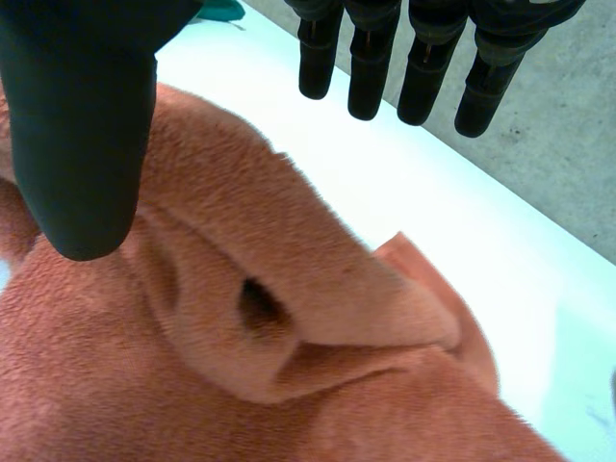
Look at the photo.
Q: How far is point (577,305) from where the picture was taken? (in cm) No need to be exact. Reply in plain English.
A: The depth of point (577,305) is 40cm.
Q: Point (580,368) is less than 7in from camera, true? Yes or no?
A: no
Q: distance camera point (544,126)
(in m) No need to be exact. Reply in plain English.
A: Along the camera's viewing axis, point (544,126) is 0.57m out.
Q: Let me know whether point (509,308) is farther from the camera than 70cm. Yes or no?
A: no
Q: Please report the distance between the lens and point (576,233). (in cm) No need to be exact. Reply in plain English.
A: The estimated depth of point (576,233) from the camera is 58cm.
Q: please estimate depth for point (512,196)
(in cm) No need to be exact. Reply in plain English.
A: Seen from the camera, point (512,196) lies at a depth of 60cm.
